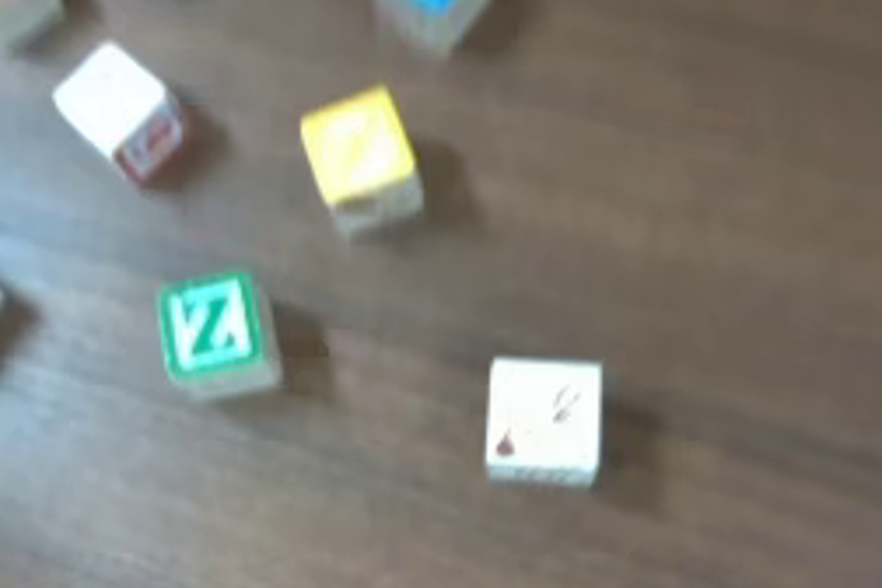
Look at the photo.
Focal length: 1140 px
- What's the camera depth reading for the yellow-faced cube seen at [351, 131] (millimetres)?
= 356
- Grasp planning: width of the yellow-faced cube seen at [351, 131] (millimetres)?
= 29
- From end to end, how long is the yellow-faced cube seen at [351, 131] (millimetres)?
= 41
